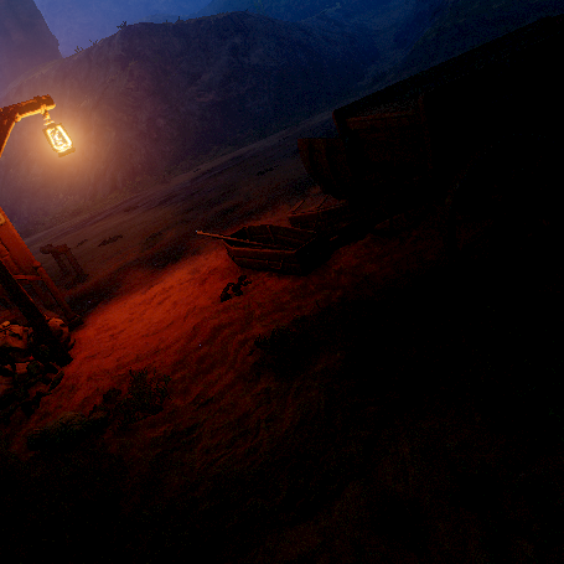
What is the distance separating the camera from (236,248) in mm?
5613

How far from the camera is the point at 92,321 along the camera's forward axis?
20.5 ft

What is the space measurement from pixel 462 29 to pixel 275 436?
25871 mm

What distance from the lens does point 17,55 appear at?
163 ft

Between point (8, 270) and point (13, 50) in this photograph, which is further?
point (13, 50)

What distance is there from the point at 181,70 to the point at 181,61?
1428 mm

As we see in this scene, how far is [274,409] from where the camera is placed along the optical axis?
296 centimetres

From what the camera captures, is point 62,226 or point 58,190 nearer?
point 62,226

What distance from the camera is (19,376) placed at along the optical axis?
15.8ft

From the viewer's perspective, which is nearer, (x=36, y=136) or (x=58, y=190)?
(x=58, y=190)

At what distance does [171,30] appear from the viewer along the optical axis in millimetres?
34307

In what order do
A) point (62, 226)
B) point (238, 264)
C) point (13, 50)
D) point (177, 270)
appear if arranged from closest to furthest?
point (238, 264) < point (177, 270) < point (62, 226) < point (13, 50)

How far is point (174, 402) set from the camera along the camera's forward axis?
11.5 feet

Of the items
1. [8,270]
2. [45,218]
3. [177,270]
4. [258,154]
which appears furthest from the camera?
[45,218]

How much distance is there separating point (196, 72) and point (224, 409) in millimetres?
33454

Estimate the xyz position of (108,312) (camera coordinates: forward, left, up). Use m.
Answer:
(6.33, 2.80, -0.49)

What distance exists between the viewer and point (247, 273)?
560 centimetres

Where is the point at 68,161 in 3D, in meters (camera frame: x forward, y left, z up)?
(35.02, 19.46, 10.97)

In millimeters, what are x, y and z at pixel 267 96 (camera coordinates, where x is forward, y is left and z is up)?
(29604, 1163, 14253)

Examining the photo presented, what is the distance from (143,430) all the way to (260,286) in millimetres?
2210

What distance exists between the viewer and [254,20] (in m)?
32.4

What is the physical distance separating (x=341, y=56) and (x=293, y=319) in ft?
113

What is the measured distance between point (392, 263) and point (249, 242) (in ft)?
5.95
